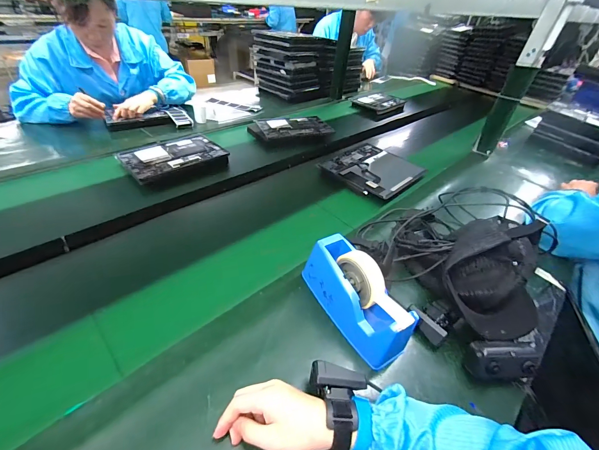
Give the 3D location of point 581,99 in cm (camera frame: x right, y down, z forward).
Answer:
(178.3, -79.0, 186.4)

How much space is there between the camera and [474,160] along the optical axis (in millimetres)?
1072

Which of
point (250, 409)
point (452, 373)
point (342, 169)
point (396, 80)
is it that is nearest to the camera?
point (250, 409)

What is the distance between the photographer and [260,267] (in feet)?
2.19

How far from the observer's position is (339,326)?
1.571 feet

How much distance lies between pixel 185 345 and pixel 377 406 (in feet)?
0.91

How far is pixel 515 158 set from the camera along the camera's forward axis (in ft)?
4.43

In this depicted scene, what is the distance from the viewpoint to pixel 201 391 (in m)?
0.39

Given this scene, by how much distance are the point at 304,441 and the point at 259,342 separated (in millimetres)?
155

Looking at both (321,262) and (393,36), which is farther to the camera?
(393,36)

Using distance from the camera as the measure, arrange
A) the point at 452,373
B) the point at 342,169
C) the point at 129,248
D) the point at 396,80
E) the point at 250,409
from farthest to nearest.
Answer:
the point at 396,80
the point at 342,169
the point at 129,248
the point at 452,373
the point at 250,409

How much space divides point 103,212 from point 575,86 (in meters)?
2.75

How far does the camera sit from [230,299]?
0.63 m

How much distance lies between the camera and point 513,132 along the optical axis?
144.7 cm

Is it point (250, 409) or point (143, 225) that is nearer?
point (250, 409)

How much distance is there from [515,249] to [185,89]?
1129mm

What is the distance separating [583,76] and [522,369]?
2.32 meters

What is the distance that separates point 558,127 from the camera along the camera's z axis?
1.16 metres

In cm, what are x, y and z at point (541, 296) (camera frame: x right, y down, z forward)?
(48.3, 14.3, 58.8)

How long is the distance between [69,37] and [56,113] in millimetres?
268

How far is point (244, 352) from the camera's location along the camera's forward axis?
43.5cm

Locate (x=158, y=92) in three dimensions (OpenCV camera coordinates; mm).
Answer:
(-495, -462, 1032)

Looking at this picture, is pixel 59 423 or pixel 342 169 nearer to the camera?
pixel 59 423
